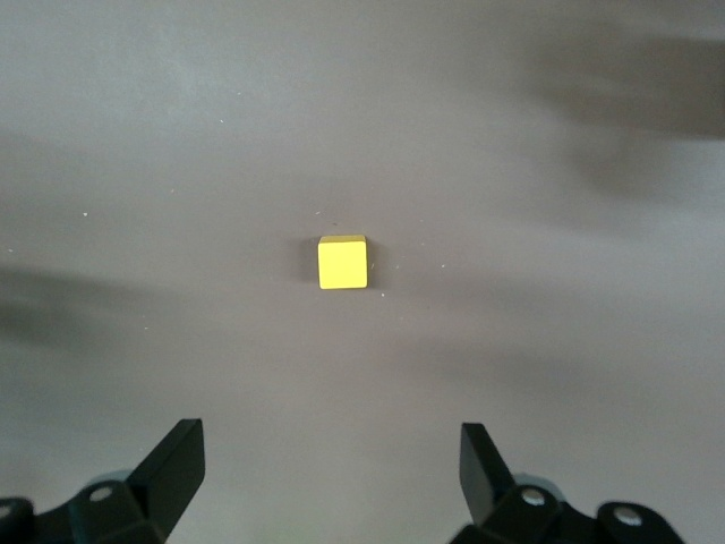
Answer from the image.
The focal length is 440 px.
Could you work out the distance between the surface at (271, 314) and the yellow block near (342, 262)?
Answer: 0.125 m
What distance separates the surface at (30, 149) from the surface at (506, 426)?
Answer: 0.645 m
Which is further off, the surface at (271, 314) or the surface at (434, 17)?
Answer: The surface at (271, 314)
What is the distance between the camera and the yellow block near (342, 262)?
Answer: 0.456 m
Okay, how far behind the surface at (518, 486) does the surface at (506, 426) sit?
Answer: 0.447 m
